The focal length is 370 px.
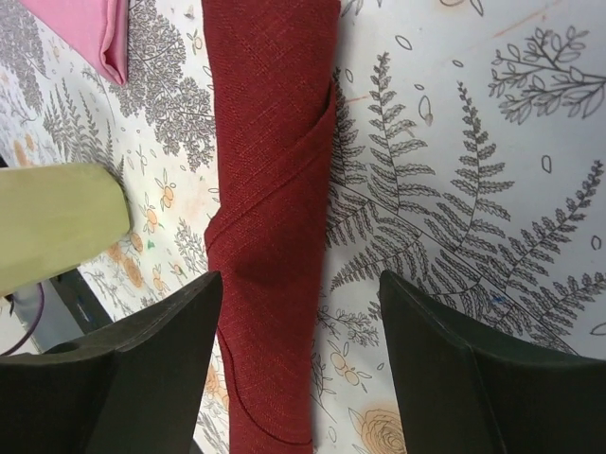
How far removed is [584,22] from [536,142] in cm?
3.0

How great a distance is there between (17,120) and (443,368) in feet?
1.646

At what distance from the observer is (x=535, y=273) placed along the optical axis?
11.6cm

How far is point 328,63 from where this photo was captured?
12.9 cm

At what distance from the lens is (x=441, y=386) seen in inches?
3.24

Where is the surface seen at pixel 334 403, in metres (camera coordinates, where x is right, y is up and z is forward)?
(0.017, -0.093, 0.201)

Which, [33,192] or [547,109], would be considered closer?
[547,109]

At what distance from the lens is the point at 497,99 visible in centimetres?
10.8

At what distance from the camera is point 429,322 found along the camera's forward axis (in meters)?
0.092

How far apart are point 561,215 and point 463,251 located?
31 mm

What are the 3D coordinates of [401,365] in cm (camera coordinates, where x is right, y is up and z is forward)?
(3.1, -4.2, 11.6)

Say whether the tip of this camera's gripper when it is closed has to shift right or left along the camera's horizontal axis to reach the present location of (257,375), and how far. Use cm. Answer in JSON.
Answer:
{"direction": "left", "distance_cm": 2.1}

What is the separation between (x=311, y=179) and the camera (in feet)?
0.466

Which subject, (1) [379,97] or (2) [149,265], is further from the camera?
(2) [149,265]

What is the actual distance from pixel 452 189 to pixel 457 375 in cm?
6.9

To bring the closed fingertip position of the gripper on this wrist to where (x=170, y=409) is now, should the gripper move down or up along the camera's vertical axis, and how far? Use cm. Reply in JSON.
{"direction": "down", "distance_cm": 2.6}

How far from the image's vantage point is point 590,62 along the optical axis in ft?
0.304

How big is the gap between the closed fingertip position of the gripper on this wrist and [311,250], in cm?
1.4

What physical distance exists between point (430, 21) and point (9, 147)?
53.8 cm

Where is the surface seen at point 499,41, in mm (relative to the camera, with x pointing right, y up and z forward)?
(55, 53, 103)

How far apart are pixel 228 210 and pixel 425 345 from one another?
0.096 metres

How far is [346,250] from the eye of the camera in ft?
0.534

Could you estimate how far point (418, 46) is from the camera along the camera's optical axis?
0.117 meters

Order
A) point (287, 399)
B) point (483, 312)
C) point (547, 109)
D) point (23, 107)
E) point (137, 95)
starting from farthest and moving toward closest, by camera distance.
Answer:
1. point (23, 107)
2. point (137, 95)
3. point (287, 399)
4. point (483, 312)
5. point (547, 109)

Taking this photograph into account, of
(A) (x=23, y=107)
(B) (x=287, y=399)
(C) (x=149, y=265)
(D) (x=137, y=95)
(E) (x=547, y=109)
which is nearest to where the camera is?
(E) (x=547, y=109)

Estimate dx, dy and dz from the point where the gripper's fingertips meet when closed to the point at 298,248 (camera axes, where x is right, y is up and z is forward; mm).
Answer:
(-1, 12, 4)

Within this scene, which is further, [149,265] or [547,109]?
[149,265]
